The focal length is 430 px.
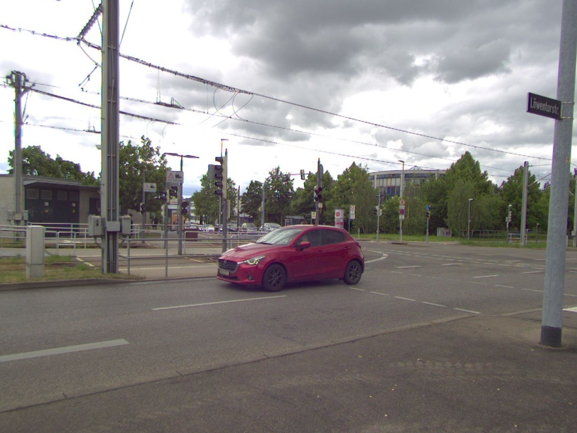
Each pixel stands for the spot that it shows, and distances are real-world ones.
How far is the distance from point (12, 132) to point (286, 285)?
18425 mm

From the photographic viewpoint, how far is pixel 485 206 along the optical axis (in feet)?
197

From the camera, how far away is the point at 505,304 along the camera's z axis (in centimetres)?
865

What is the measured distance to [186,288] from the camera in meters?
8.99

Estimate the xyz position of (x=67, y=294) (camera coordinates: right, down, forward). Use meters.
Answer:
(-4.27, 1.44, 7.88)

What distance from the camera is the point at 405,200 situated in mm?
58355

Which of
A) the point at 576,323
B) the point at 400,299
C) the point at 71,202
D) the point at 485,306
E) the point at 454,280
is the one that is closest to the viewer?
the point at 576,323

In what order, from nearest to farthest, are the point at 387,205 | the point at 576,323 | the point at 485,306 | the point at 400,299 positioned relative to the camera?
1. the point at 576,323
2. the point at 485,306
3. the point at 400,299
4. the point at 387,205

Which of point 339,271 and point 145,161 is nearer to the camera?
point 339,271

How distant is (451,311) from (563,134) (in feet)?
11.4

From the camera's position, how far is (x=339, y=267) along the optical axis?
10.9 meters

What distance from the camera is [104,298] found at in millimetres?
7687

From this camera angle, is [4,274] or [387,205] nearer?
[4,274]

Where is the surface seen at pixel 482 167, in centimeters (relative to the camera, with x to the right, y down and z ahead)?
(2943, -712, 6911)

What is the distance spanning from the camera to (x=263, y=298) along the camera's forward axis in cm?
819

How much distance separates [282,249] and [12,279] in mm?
5907

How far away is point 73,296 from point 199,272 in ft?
13.7

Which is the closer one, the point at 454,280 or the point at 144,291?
the point at 144,291

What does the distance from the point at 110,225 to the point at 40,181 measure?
19214mm

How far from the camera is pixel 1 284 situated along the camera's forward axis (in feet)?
27.5

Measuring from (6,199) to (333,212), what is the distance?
158ft

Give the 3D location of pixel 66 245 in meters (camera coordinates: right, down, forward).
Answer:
(-10.10, 1.24, 18.58)

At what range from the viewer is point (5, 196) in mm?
25314
